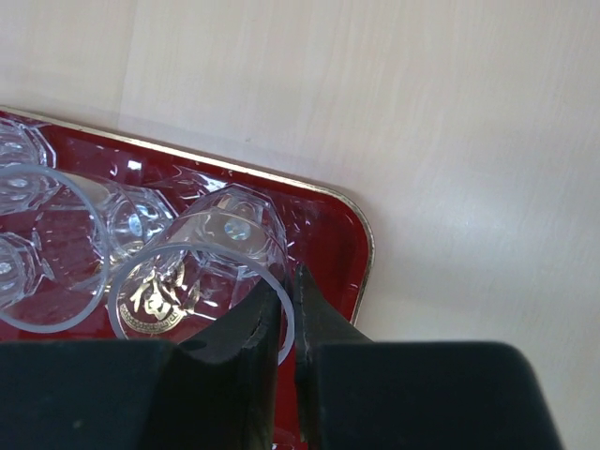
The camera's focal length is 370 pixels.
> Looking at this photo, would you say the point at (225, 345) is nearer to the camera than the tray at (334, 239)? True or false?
True.
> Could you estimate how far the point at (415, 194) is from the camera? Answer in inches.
About 7.2 in from the camera.
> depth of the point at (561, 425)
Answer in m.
It's 0.186 m away.
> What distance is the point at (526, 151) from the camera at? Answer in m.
It's about 0.173 m away.
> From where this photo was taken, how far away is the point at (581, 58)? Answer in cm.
The depth is 16.5 cm.
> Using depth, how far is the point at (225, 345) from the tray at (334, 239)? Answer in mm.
My estimate is 121 mm.
